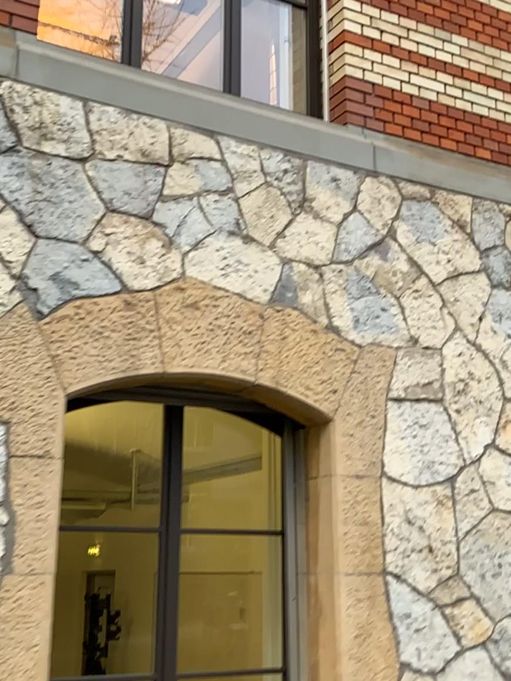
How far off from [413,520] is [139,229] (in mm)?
1911

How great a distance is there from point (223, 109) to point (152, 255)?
899 millimetres

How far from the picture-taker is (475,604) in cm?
462

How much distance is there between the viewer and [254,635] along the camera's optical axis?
16.3ft

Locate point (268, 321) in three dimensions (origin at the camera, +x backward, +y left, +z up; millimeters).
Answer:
(-4383, -58, 88)

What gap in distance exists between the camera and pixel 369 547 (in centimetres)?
432

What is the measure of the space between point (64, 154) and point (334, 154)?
1460 millimetres

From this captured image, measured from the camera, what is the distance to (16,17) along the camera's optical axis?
4.22 m

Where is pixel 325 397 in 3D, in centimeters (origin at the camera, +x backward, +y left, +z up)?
(-444, -33, -27)

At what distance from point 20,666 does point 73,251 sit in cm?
166

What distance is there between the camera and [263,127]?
183 inches

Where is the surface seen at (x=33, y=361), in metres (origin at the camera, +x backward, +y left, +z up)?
(-3.80, 0.90, -0.08)

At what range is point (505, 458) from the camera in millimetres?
4924

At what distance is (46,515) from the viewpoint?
3.71 meters

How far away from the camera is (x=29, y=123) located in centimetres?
398

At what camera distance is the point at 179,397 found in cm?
427
